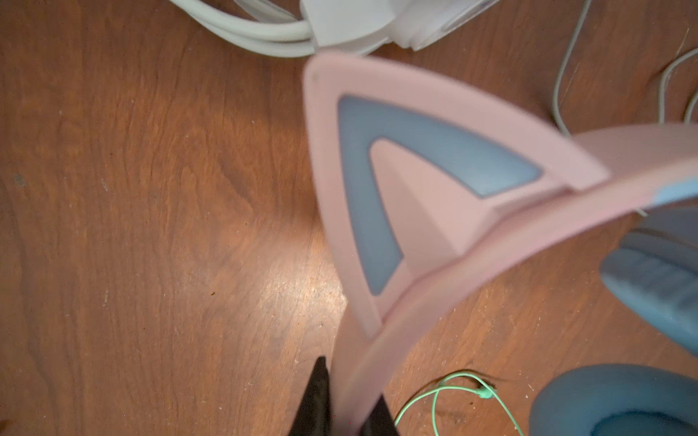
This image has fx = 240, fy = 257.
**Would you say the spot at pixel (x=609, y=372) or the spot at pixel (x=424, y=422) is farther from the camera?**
The spot at pixel (x=424, y=422).

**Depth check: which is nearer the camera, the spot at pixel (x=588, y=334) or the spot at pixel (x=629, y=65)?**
The spot at pixel (x=629, y=65) is closer to the camera.

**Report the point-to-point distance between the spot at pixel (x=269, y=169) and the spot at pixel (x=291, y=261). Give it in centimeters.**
Best guess: 7.0 centimetres.

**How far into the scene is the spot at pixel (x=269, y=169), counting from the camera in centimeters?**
That's 17.3 centimetres.

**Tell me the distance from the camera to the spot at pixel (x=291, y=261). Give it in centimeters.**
Estimated at 19.8 centimetres.

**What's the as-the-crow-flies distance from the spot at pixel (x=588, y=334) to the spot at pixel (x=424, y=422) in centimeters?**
Estimated: 23.5 centimetres.

